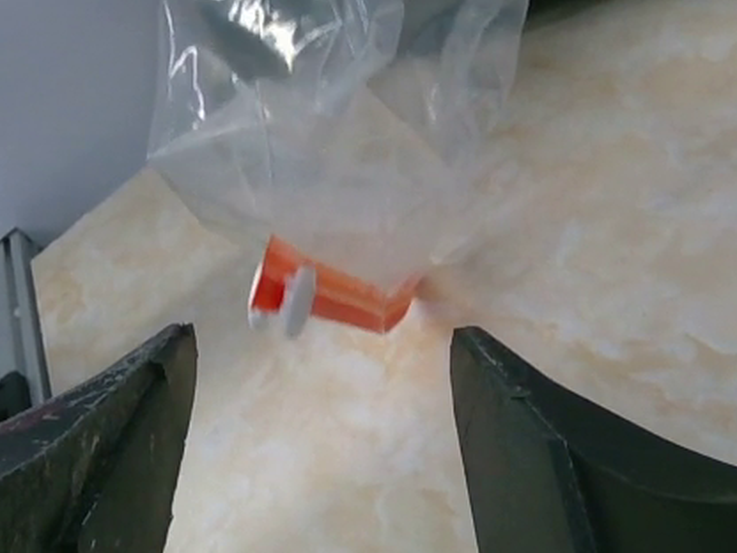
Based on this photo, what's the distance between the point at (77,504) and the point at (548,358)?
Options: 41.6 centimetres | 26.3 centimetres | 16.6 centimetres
26.3 centimetres
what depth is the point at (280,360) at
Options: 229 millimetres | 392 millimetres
392 millimetres
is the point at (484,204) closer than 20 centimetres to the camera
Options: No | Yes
No
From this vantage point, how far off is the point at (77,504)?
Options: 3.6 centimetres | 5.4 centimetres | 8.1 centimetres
8.1 centimetres
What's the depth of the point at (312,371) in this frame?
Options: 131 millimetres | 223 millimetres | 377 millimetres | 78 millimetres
377 millimetres
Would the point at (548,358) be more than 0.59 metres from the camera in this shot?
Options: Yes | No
No
